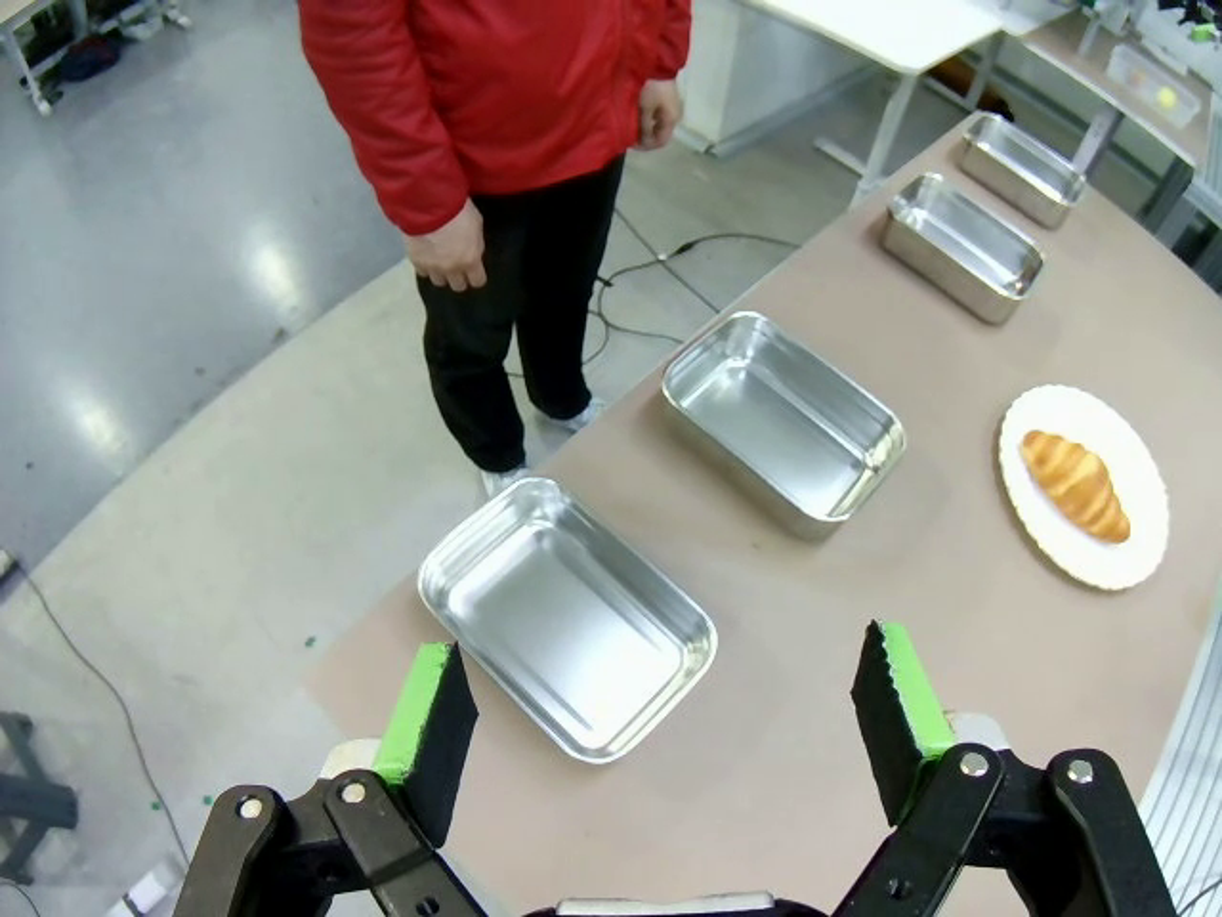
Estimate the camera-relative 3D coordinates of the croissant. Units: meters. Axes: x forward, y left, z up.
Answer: (0.532, -0.422, -0.009)
